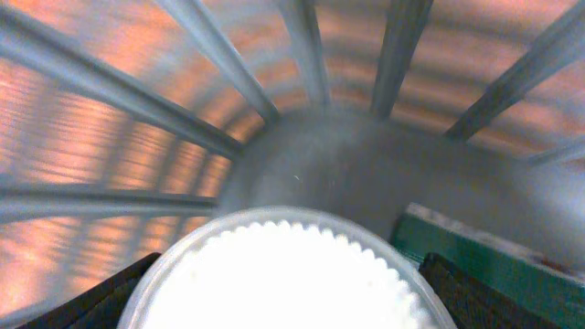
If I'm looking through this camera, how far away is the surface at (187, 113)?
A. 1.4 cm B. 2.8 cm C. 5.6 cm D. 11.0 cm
D.
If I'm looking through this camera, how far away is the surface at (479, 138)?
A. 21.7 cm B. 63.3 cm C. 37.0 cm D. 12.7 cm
D.
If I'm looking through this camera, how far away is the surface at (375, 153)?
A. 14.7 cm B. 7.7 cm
A.
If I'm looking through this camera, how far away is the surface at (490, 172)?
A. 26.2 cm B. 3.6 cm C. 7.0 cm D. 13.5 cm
D.
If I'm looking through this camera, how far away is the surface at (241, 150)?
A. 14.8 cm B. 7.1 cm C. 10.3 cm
A.
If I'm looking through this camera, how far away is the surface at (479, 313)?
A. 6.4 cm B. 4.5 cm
A.
